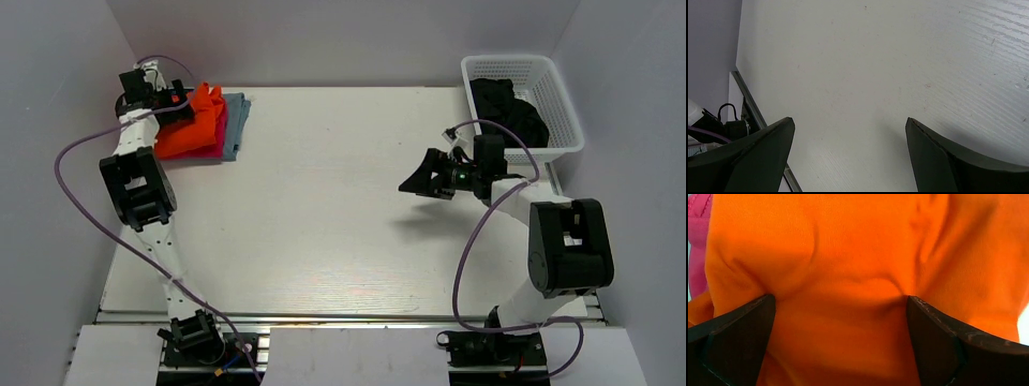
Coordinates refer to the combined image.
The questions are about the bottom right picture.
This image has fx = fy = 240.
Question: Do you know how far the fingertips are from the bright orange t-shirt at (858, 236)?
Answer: 4.2 centimetres.

